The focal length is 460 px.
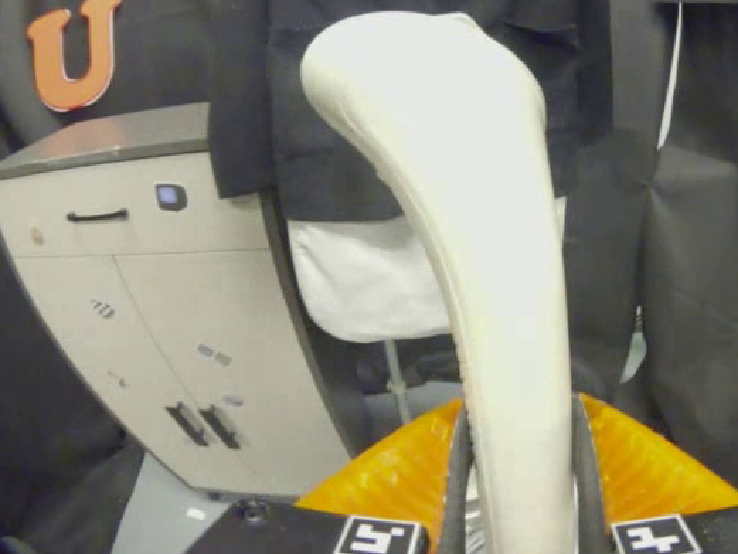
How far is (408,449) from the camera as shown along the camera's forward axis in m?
0.116

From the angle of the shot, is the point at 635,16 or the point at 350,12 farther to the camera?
the point at 635,16

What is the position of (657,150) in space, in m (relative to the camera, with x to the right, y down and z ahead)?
(0.674, -0.341, 0.885)

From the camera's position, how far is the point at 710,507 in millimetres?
65

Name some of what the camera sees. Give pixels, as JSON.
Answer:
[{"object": "cream plastic garment steamer", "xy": [459, 173]}]

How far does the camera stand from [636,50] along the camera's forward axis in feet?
2.493

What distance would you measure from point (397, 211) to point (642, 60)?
786 millimetres

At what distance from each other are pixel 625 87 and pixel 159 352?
3.629 feet

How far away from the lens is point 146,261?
1.812 feet

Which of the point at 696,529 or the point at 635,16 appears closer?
the point at 696,529

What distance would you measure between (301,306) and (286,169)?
9.24 inches

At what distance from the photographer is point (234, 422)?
2.462 feet

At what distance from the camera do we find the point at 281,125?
1.403 feet

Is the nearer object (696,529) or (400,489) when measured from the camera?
(696,529)

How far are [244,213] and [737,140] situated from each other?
0.877 metres

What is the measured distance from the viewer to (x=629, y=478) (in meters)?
0.086

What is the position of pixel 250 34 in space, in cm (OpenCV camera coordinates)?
(-14.3, -26.2, 38.9)

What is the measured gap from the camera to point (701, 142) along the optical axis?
739 millimetres
